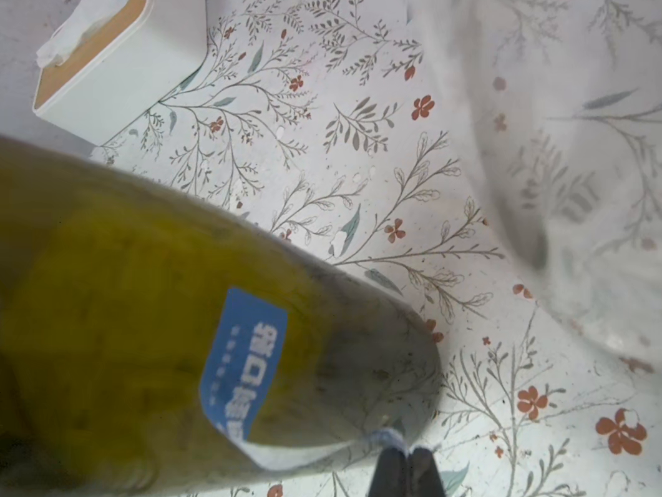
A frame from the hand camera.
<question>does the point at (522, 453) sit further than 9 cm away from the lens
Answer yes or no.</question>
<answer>yes</answer>
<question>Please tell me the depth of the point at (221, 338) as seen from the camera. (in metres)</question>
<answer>about 0.104 m</answer>
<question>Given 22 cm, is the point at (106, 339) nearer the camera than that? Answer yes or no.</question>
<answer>yes</answer>
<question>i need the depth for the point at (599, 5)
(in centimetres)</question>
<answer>about 20.8 cm</answer>
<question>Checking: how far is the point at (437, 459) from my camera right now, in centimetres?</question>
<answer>about 19.5 cm</answer>
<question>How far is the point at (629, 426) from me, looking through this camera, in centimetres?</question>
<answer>about 15.1 cm</answer>
